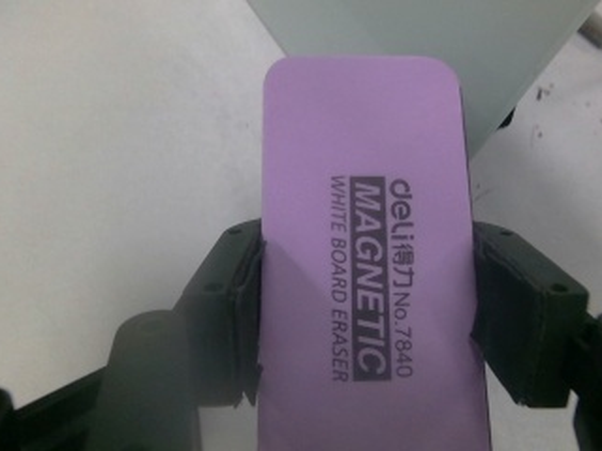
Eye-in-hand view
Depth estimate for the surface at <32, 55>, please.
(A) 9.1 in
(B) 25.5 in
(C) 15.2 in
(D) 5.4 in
A
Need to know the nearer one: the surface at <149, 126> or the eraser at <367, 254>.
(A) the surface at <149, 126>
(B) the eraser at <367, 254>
B
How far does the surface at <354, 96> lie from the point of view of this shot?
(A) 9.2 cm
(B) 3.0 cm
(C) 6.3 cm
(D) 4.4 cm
A
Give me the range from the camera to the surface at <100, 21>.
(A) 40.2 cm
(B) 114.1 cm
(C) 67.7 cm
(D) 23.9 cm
D
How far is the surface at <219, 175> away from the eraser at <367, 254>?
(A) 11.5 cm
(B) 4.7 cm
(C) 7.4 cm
A
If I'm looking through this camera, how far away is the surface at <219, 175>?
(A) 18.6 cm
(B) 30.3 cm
A
